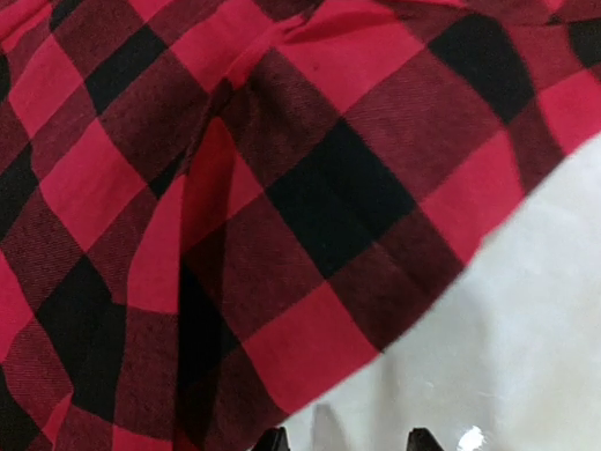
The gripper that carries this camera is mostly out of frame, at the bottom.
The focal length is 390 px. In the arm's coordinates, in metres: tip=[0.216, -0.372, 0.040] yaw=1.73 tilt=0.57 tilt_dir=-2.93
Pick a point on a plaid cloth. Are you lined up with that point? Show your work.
Plaid cloth: pixel (242, 169)
Where the gripper would land: (351, 408)
Error right in the picture ≈ -0.040 m
Error up in the picture ≈ 0.085 m
Picture right, in the arm's axes = (cos(yaw), sin(yaw)) = (cos(1.73), sin(1.73)) = (-0.159, 0.987)
Picture up, in the arm's axes = (-sin(yaw), cos(yaw)) = (-0.987, -0.159)
Move = error right · picture right + error up · picture up = -0.040 · (-0.159, 0.987) + 0.085 · (-0.987, -0.159) = (-0.078, -0.053) m
Goal = tip + move = (0.216, -0.372) + (-0.078, -0.053) = (0.138, -0.425) m
Distance to move = √((-0.078)² + (-0.053)²) = 0.094 m
Lined up (within 0.02 m)? 0.094 ≥ 0.02, so no
